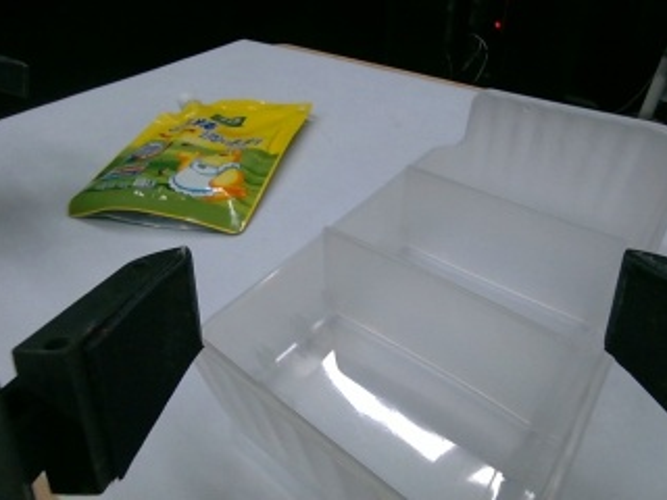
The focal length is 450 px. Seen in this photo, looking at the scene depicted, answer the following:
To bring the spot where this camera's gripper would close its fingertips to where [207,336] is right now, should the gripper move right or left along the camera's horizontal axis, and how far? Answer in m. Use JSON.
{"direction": "left", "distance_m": 0.069}

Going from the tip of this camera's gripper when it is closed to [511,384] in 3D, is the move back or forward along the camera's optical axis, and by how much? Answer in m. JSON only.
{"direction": "forward", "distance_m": 0.086}

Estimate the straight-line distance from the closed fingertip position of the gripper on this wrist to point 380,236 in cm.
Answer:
16.6

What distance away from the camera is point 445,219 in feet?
0.884

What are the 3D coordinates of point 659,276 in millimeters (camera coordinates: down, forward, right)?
(5, 76, 57)

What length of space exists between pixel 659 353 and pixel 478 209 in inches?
7.05

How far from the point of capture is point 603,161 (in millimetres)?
249

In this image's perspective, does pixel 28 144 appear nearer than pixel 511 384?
No

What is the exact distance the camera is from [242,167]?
367 mm

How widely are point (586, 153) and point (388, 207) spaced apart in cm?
11.9

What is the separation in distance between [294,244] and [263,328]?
0.103 meters

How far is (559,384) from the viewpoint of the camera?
175mm

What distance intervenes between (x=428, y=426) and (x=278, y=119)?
0.327 m

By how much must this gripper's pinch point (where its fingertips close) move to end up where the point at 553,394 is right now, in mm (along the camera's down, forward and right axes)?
(53, 69, 75)

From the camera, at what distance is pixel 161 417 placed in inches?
8.86

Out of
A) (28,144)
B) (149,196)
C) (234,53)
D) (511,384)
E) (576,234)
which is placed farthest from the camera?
(234,53)

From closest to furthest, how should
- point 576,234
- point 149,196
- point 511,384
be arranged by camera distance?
1. point 511,384
2. point 576,234
3. point 149,196

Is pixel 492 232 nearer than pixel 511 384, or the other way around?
pixel 511 384

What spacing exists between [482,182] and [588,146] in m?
0.069

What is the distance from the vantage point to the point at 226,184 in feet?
1.151

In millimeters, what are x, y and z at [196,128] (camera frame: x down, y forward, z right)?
(-112, 423, -124)

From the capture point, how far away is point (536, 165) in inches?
10.77

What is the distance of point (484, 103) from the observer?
0.276 meters

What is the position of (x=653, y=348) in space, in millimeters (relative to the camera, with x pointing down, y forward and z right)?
(18, 78, 58)

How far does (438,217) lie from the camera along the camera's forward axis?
271 millimetres

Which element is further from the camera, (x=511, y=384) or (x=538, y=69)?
(x=538, y=69)

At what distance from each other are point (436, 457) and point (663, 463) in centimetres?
9.8
